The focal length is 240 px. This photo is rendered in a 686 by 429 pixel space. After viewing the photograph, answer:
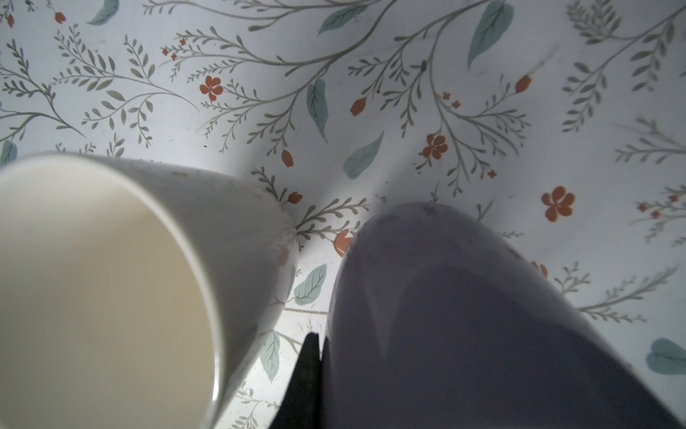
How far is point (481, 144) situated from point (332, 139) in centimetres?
8.4

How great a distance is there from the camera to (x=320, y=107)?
5.71 inches

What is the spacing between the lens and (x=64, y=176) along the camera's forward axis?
63 millimetres

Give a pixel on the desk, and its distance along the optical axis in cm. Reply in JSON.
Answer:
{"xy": [371, 111], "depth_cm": 14.1}

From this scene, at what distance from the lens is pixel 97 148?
17.2 centimetres

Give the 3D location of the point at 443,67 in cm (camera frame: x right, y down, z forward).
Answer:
(6.2, -7.4, 13.3)

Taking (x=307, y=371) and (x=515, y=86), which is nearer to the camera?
(x=307, y=371)

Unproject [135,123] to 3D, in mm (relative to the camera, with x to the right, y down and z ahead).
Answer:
(-134, -56, 165)

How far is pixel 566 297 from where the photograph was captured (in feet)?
0.434

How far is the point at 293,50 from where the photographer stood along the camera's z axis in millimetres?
144

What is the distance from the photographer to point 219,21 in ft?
0.492

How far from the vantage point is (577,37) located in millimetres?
122

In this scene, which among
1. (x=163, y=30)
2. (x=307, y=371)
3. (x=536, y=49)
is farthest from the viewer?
(x=163, y=30)

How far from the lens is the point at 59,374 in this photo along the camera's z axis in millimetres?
77

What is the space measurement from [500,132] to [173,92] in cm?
20.2

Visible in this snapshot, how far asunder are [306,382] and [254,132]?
0.131 meters

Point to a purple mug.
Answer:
(463, 297)

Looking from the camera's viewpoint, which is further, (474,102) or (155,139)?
(155,139)

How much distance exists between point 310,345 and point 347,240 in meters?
0.072
